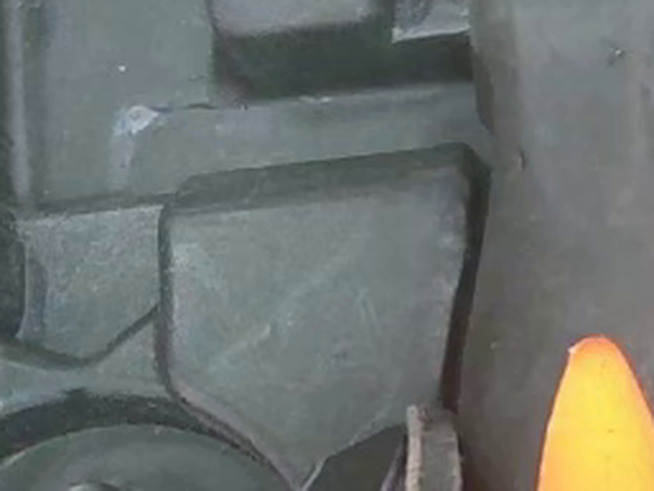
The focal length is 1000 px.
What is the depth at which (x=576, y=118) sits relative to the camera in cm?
9.7

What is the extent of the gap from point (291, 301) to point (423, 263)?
0.015 meters

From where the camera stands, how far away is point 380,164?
0.115m

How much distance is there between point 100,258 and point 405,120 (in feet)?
0.133

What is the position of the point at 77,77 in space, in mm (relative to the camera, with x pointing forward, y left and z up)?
(141, 32, 22)

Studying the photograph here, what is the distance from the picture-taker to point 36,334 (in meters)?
0.124

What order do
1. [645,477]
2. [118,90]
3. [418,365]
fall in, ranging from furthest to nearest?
[118,90], [418,365], [645,477]

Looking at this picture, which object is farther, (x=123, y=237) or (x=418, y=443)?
(x=123, y=237)

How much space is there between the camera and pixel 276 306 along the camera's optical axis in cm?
11.0

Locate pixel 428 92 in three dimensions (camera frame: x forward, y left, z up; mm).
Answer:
(128, -13, 19)

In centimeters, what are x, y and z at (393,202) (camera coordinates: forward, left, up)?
(11.1, -0.8, 0.5)

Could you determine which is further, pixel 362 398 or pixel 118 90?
pixel 118 90

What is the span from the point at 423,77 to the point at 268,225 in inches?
1.17

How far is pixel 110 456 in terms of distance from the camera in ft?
0.386

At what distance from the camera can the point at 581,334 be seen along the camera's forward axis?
84 millimetres

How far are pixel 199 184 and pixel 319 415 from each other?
0.034 metres

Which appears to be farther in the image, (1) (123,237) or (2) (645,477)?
(1) (123,237)

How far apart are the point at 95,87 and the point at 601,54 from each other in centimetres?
7.0

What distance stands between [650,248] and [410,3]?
0.051 meters

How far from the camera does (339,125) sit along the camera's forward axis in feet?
0.422

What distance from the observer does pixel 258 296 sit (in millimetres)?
111

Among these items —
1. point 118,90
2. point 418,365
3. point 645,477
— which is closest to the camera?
point 645,477

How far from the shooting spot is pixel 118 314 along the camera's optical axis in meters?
0.122
